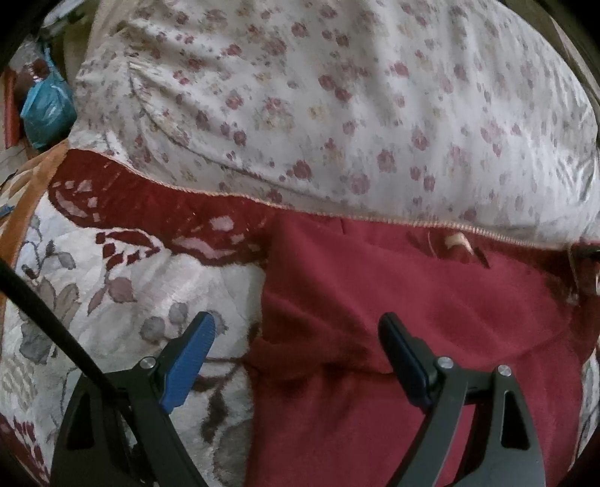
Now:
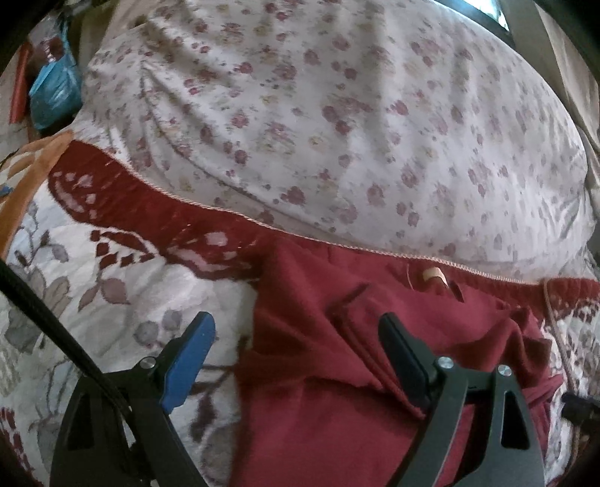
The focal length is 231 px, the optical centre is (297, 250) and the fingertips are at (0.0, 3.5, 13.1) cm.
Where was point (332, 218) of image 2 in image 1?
[343, 190]
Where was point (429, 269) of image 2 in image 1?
[451, 236]
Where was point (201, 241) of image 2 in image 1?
[207, 228]
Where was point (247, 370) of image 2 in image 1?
[258, 362]
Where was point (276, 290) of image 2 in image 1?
[285, 272]
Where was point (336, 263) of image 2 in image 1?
[351, 236]
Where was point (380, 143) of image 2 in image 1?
[384, 107]
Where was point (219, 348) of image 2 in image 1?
[228, 338]
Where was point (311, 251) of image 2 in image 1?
[323, 226]
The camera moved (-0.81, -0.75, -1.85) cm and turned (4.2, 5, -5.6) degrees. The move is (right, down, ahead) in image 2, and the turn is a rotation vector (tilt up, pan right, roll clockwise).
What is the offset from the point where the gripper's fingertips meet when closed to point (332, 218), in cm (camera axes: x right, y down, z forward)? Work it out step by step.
Same point in image 1: (343, 190)
Lens distortion: small
With the camera's turn undone = (343, 190) rotated by (-4.2, -5, 5.6) degrees = (326, 212)
Parallax in x = 326 - 332 = -6 px, too small to triangulate
Depth by eye ≈ 31.4 cm
Right of the camera ≈ 4.9 cm
Down from the camera ≈ -4.4 cm
Offset = (right, down, depth) - fingertips = (4.9, -4.4, 31.4) - (0.0, 3.5, 13.1) = (4.9, -7.9, 18.3) cm
Between the fingers? no
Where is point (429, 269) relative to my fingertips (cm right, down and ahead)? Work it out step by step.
Same point in image 1: (451, 236)
Lens distortion: too large to triangulate
Depth by eye ≈ 27.5 cm
Right of the camera ≈ 17.9 cm
Down from the camera ≈ 2.5 cm
Offset = (right, down, depth) - fingertips = (17.9, 2.5, 27.5) - (0.0, 3.5, 13.1) = (17.9, -1.0, 14.4) cm
Between the fingers? no
